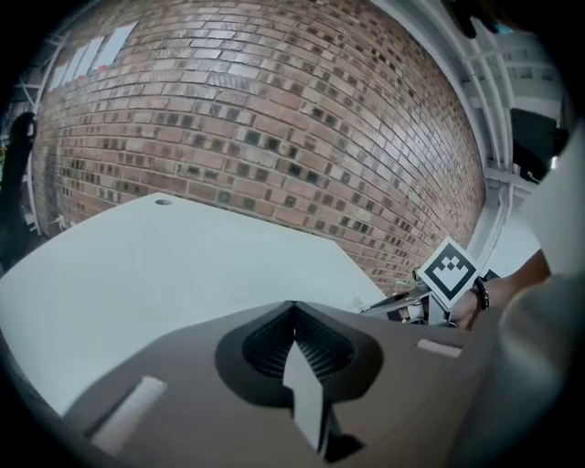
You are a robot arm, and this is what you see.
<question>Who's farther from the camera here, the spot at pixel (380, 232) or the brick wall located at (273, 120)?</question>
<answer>the spot at pixel (380, 232)</answer>
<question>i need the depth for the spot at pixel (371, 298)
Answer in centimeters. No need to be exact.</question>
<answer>32 cm</answer>
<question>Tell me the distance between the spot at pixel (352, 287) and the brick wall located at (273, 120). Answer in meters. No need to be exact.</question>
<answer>0.61 m</answer>
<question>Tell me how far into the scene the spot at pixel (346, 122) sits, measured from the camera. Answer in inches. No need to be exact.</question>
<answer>18 in</answer>
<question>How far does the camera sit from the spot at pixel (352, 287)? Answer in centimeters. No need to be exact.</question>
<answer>34 cm</answer>
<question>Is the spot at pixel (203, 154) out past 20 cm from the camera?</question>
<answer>yes</answer>
